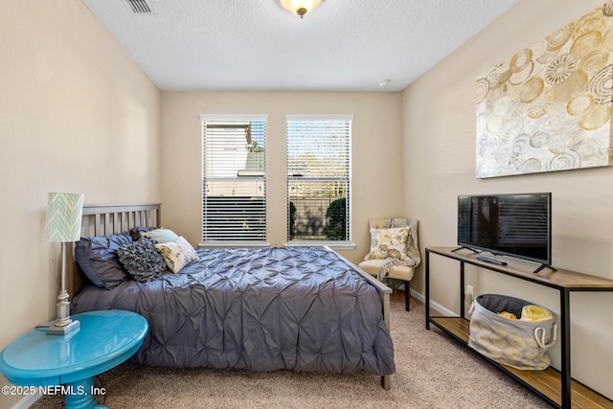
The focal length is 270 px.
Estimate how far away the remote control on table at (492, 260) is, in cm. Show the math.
Edge pixels: (476, 257), (507, 264)
Real size: about 23.6 cm
Size in the image = sqrt((507 - 476)^2 + (264 - 257)^2) = 32 px
Distance = focal length * real size / size in the image = 270 * 23.6 / 32 = 199.1 cm
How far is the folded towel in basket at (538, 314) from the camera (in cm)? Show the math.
Edge pixels: (521, 313), (553, 316)
Real size: about 22.9 cm
Size in the image = sqrt((553 - 521)^2 + (316 - 313)^2) = 32 px
Distance = focal length * real size / size in the image = 270 * 22.9 / 32 = 193.2 cm
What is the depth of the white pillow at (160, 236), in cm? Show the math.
Edge pixels: (141, 236), (178, 236)
Real size: about 37.3 cm
Size in the image = 178 - 141 = 37 px
Distance = focal length * real size / size in the image = 270 * 37.3 / 37 = 272.2 cm
